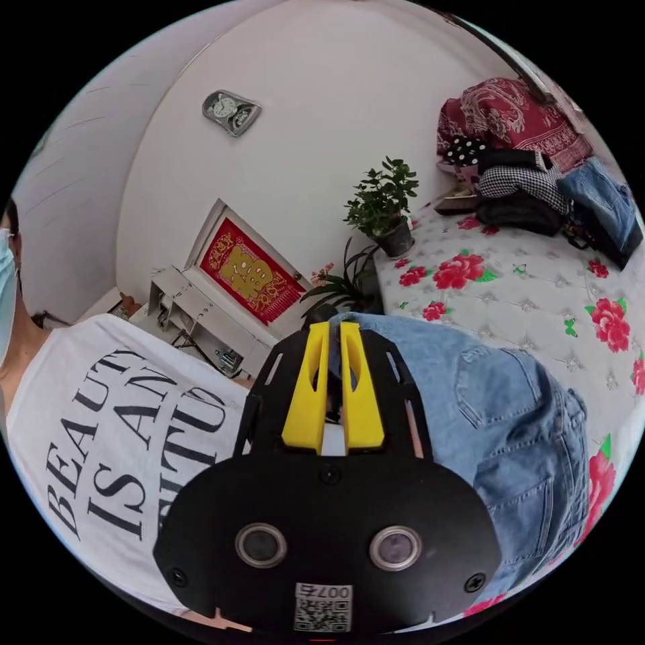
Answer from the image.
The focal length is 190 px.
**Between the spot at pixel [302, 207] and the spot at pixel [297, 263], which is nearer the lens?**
The spot at pixel [302, 207]

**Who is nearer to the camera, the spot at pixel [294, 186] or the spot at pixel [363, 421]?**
The spot at pixel [363, 421]

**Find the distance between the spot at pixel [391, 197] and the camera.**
106 centimetres

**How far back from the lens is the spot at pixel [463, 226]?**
87 centimetres

